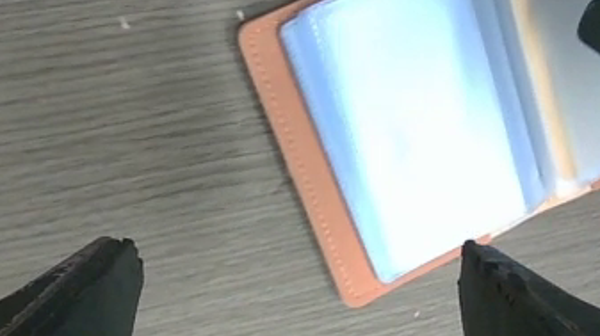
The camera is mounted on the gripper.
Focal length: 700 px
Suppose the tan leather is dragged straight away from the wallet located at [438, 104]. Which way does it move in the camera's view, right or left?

left

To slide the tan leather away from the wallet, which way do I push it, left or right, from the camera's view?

left

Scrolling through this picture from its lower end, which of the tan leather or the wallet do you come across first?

the wallet

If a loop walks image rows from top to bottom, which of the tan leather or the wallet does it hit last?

the wallet

